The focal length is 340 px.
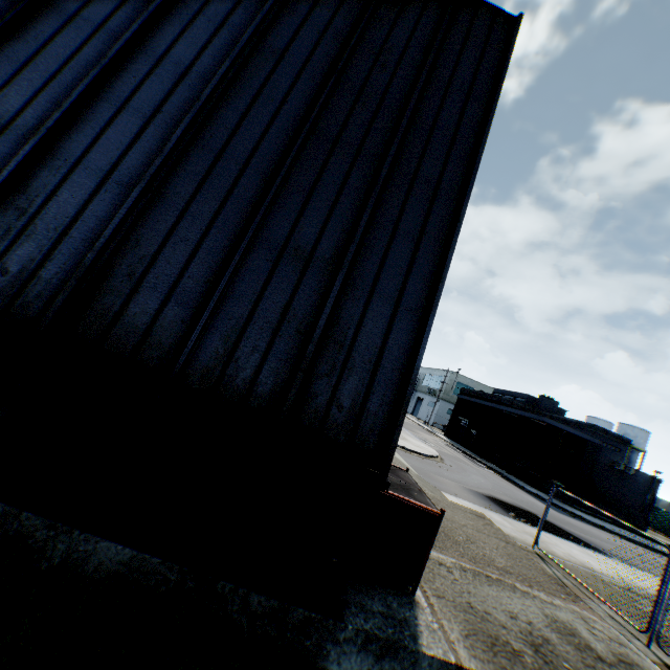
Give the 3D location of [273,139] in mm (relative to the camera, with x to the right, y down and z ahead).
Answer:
(-953, -3039, 5215)

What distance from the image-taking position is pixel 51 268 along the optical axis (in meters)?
4.11

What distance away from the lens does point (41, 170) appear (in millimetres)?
4406

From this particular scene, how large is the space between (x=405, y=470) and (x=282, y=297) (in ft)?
14.4

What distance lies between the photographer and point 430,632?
4.10 m

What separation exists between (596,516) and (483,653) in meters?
31.4

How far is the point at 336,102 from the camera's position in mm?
5652

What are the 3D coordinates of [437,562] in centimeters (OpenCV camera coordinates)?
(184, 410, 604)

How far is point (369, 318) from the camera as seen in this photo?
4.73 m

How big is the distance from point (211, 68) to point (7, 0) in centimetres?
300

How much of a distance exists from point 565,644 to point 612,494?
33928mm

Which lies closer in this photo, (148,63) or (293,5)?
(148,63)

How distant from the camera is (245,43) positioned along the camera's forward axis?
549 cm

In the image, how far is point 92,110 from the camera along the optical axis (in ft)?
15.6

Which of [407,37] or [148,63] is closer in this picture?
[148,63]

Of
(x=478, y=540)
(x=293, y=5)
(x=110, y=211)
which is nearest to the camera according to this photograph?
(x=110, y=211)

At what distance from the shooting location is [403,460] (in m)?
17.8

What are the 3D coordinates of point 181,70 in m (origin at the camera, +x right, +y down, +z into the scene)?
(-2.39, -4.12, 5.23)

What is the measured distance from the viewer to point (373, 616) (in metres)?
3.97

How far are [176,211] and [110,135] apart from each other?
1.49 meters

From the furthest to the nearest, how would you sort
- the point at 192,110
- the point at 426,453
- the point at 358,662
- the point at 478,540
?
the point at 426,453
the point at 478,540
the point at 192,110
the point at 358,662

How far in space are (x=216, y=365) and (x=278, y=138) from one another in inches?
144
